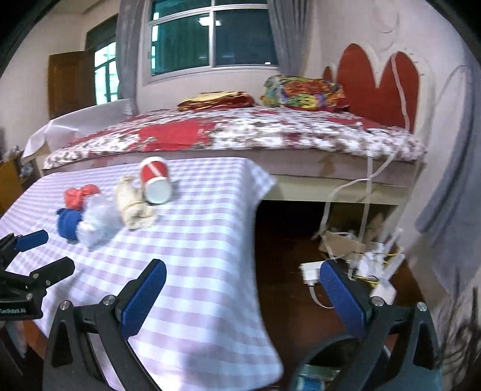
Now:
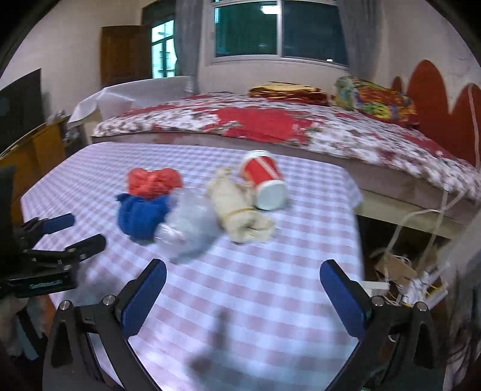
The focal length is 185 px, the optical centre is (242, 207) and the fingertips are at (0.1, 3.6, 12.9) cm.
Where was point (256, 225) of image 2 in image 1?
[143, 214]
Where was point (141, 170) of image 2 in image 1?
[72, 189]
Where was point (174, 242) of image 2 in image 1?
[86, 233]
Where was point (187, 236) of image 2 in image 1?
[94, 227]
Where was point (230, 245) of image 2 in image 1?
[127, 232]
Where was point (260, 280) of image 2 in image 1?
[141, 253]
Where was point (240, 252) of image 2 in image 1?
[132, 236]
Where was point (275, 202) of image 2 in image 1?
[163, 195]
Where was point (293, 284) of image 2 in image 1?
[164, 253]
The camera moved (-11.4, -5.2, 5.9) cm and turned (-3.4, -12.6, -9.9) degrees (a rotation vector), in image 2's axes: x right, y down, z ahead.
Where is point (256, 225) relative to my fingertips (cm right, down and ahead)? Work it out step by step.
Same point in image 1: (143, 214)
Lens distortion: too large to triangulate
Depth ≈ 23.9 cm
Right of the camera = (x - centre x) * depth / focal length = (256 - 242) * 23.9 / 185 = 1.8 cm
Down from the camera = (y - centre y) * depth / focal length = (225 - 207) * 23.9 / 185 = 2.3 cm
Offset = (right, down, depth) - fingertips = (1.8, 2.3, 23.9) - (0.1, 3.6, 12.9) = (1.7, -1.3, 11.0) cm
Would closing now pinch that exact spot? no
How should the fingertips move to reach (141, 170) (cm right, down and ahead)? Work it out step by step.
Same point in image 1: (72, 189)
Lens distortion: too large to triangulate
Depth ≈ 28.6 cm
Right of the camera ≈ -17.9 cm
Down from the camera ≈ -6.5 cm
Offset = (right, down, depth) - fingertips = (-17.9, -6.5, 28.6) - (0.1, 3.6, 12.9) = (-18.0, -10.1, 15.7) cm
Would closing now pinch that exact spot? no
